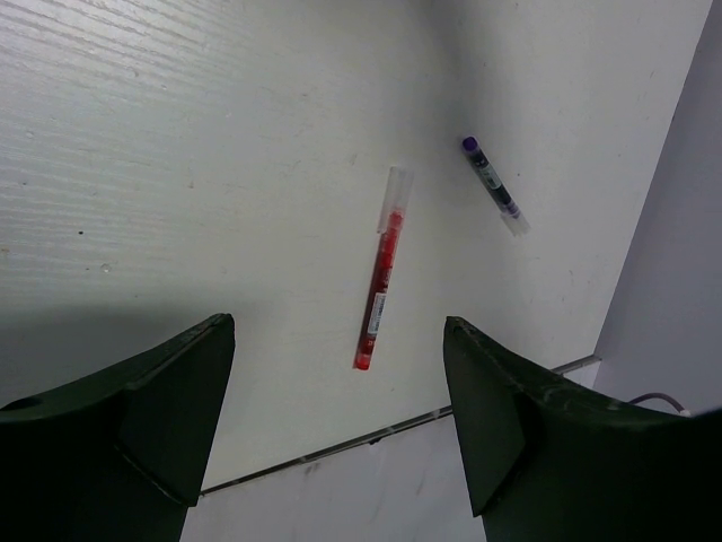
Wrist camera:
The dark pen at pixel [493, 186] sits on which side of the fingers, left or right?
Right
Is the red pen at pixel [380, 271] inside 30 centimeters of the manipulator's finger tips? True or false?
True
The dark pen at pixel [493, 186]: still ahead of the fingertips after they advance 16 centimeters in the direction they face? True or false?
True
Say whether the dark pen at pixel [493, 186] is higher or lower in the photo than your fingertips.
Higher
